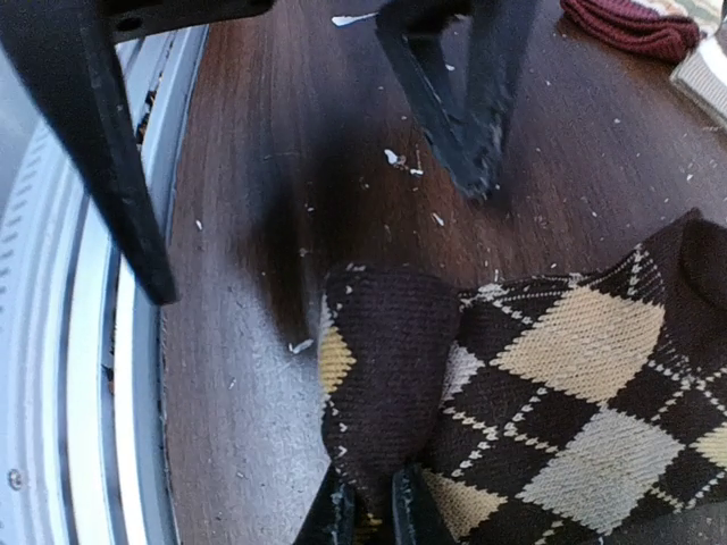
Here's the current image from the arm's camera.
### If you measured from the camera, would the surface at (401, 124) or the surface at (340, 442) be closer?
the surface at (340, 442)

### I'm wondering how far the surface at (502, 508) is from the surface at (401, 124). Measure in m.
about 0.136 metres

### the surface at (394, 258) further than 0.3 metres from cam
nope

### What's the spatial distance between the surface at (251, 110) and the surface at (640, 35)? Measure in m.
about 0.201 metres

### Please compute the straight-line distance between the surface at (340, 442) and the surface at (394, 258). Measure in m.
about 0.062 metres

